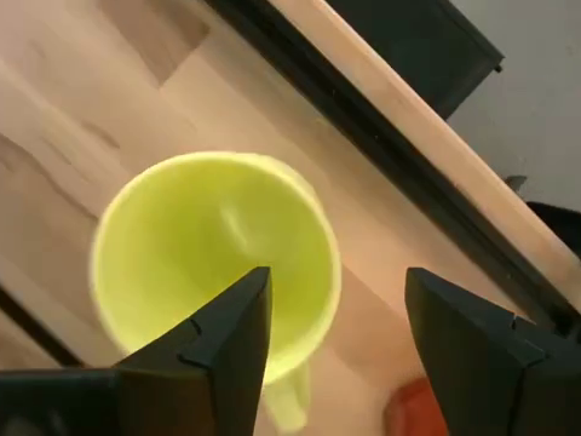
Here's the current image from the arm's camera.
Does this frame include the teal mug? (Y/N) N.
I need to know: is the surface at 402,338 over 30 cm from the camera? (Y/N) N.
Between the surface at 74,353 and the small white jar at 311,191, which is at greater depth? This photo doesn't show any small white jar.
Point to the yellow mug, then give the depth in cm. 214,262, 20.1 cm
